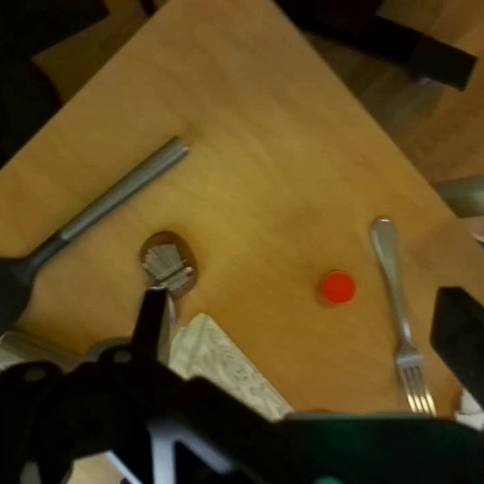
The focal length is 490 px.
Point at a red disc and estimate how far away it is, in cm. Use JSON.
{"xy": [338, 287], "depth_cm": 49.5}
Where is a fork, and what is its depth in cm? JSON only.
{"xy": [396, 310], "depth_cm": 49.2}
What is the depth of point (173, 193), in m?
0.51
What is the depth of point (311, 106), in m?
0.48
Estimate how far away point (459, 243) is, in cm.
48.4
